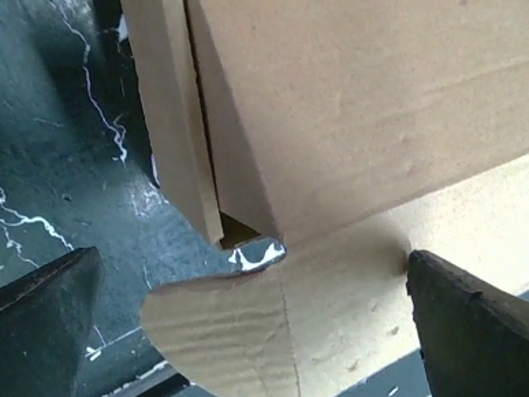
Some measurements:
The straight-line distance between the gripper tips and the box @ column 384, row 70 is 0.066 m.
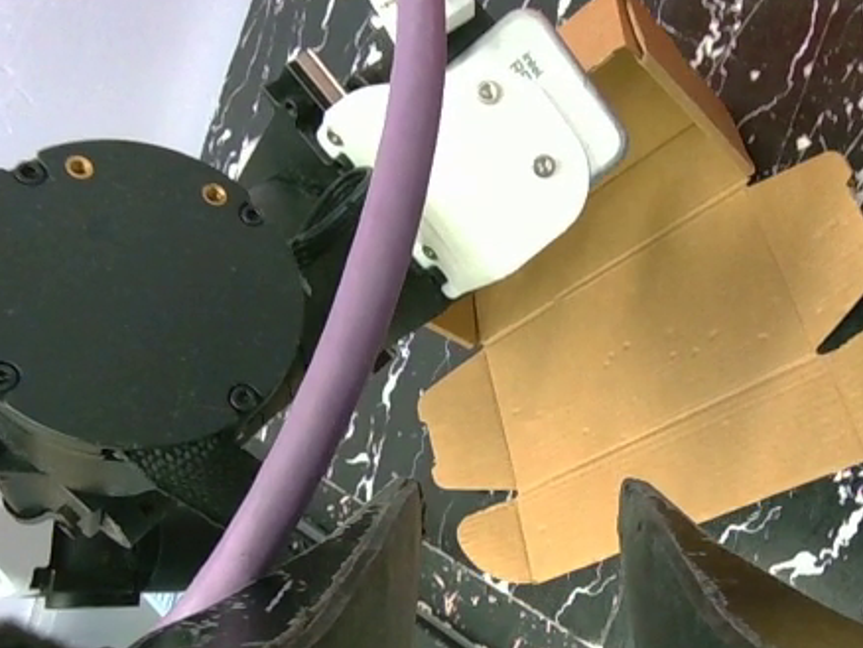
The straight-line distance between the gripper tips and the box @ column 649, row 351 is 0.244 m.
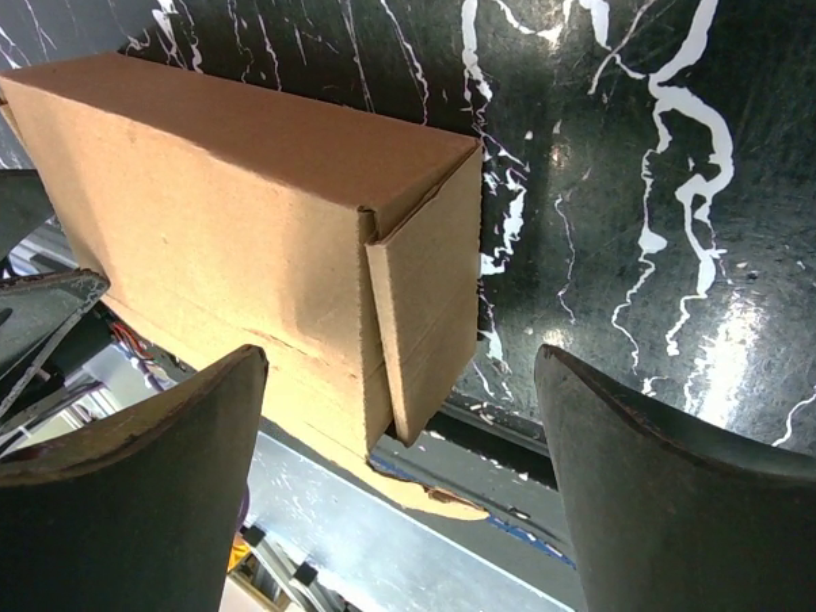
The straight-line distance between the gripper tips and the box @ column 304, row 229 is 0.046 m.
